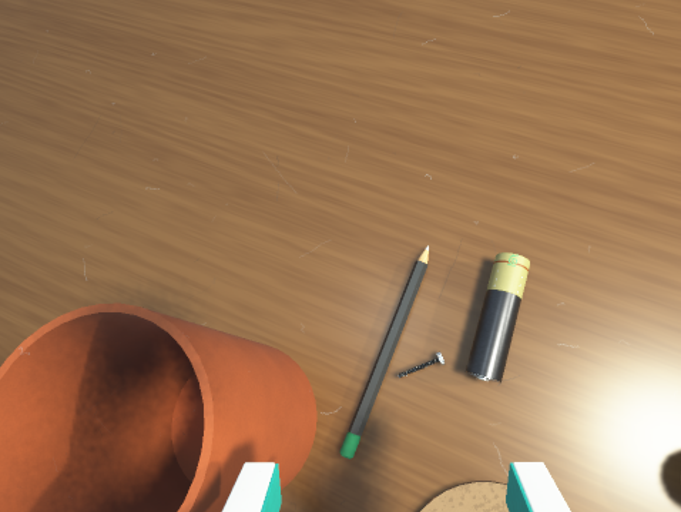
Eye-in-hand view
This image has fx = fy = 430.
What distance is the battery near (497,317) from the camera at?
About 208 mm.
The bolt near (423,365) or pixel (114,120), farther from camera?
Pixel (114,120).
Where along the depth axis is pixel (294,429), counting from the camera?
About 197 mm.
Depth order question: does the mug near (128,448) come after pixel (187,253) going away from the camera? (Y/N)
N.
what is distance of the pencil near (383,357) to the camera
About 226 mm.
